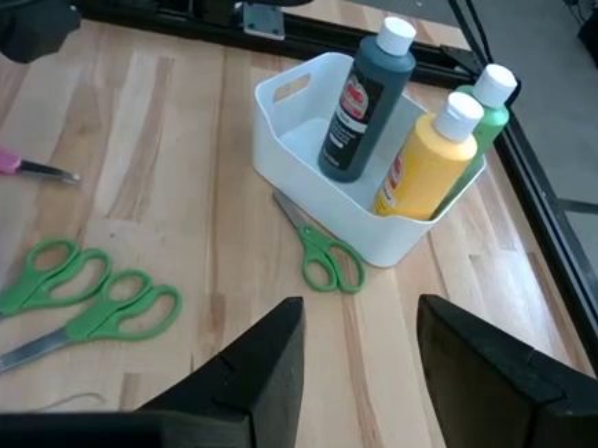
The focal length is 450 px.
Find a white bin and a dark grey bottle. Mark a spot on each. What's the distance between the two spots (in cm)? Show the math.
White bin: at (292, 124), depth: about 47.6 cm
Dark grey bottle: at (382, 66), depth: about 35.6 cm
Difference across the image: about 8.2 cm
Depth difference = 47.6 - 35.6 = 12.0 cm
Straight-line distance = sqrt(difference across the image^2 + depth difference^2) = sqrt(8.2^2 + 12.0^2) = 14.5 cm
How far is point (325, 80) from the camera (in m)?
0.47
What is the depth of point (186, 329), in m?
0.33
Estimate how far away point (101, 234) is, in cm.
35.7
